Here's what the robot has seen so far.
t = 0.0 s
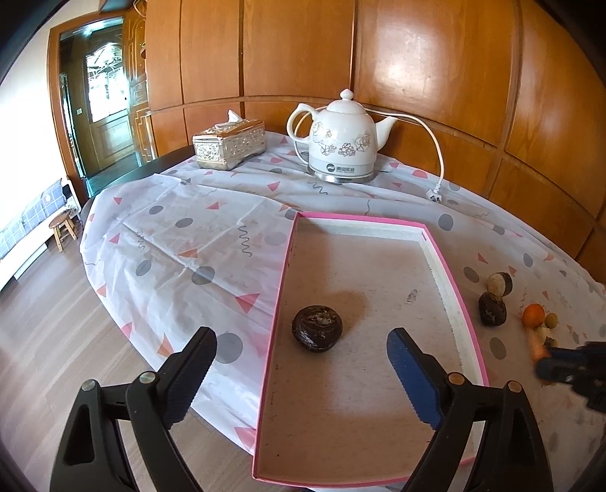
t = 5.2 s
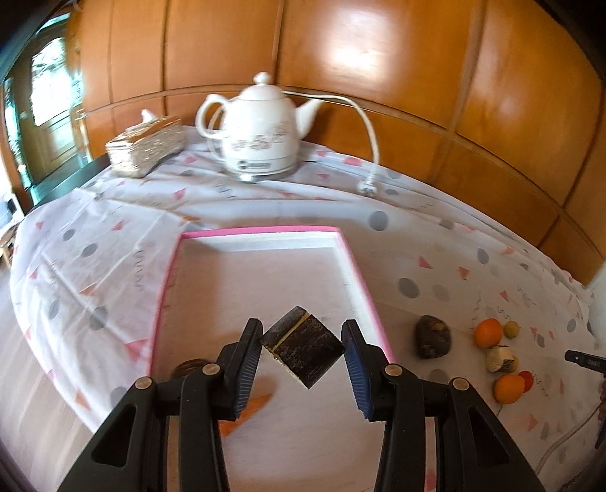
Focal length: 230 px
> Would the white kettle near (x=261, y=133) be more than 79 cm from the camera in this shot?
no
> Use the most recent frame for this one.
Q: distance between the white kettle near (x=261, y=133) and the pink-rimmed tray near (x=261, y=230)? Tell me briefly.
~18.6 cm
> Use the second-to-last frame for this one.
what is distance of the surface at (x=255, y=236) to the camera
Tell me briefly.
About 31.5 cm from the camera.
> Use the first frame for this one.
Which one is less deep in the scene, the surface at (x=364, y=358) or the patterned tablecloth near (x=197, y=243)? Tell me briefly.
Should be the surface at (x=364, y=358).
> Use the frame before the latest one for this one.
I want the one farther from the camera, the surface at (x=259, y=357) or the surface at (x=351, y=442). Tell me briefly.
The surface at (x=259, y=357), by depth.
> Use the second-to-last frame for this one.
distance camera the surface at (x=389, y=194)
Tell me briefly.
Roughly 39.0 cm from the viewpoint.
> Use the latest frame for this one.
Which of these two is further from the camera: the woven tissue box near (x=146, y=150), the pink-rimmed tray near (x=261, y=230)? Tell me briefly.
It would be the woven tissue box.
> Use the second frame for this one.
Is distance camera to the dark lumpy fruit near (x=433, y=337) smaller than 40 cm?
yes
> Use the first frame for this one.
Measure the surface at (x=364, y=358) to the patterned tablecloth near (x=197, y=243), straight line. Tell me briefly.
Looks like 25.7 cm.
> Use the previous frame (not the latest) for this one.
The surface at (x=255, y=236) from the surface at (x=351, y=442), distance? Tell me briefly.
Roughly 26.9 cm in a straight line.
